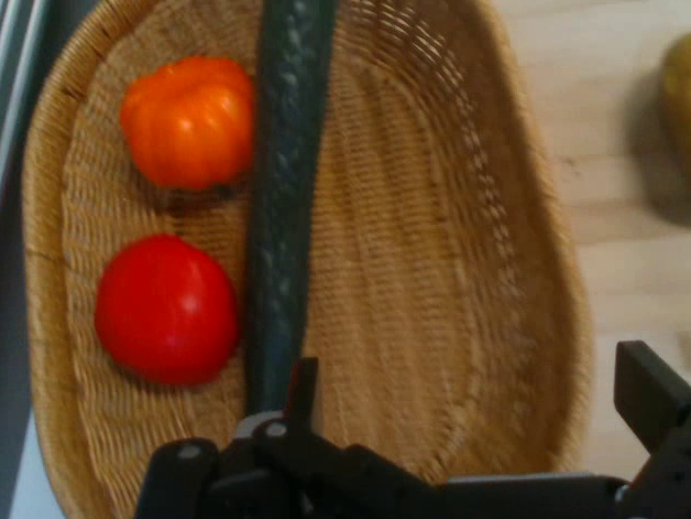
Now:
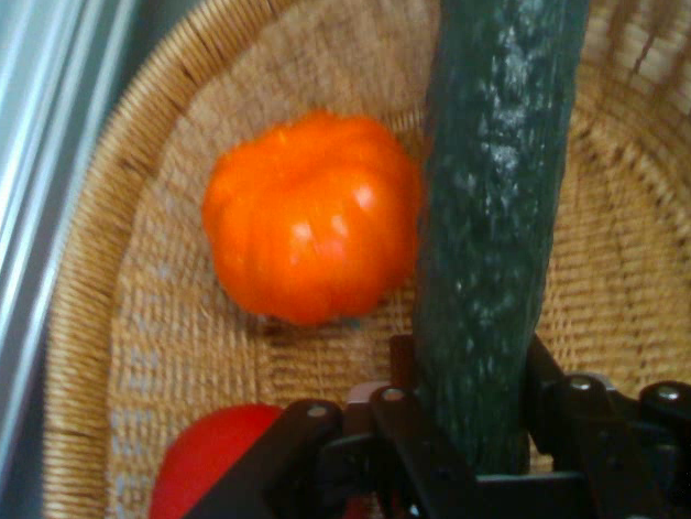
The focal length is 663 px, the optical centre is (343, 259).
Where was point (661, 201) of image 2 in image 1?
[410, 107]
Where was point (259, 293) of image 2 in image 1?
[160, 164]
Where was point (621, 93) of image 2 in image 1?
[385, 45]
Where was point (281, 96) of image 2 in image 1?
[170, 51]
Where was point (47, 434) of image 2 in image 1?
[25, 254]
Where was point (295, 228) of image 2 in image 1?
[181, 122]
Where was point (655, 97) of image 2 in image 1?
[404, 47]
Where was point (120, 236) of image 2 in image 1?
[64, 139]
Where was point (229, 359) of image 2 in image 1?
[143, 229]
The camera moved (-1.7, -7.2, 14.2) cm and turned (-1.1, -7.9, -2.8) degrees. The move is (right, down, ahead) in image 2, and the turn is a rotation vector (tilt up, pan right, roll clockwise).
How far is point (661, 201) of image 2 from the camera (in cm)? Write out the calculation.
Match in image 1: (410, 107)
Lens distortion: small
With the camera's turn undone = (410, 107) rotated by (1.1, 7.9, 2.8) degrees = (513, 95)
Shift in x = 513 - 661 = -148 px
Pixels from centre = 513 - 343 = 170 px
Depth = (focal length · move right - pixels from centre · move ahead) / shift = (663 · (-1.7) - 170 · 14.2) / (-148) = (-1127.1 - 2414) / (-148) = -3541.1 / (-148) = 23.9 cm
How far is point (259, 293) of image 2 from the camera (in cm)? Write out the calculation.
Match in image 1: (160, 164)
Lens distortion: small
With the camera's turn undone = (160, 164) rotated by (1.1, 7.9, 2.8) degrees = (260, 147)
Shift in y = 147 - 293 = -146 px
Pixels from centre = 147 - 259 = -112 px
Depth = (focal length · move down - pixels from centre · move ahead) / shift = (663 · (-7.2) - (-112) · 14.2) / (-146) = (-4773.6 - (-1590.4)) / (-146) = -3183.2 / (-146) = 21.8 cm
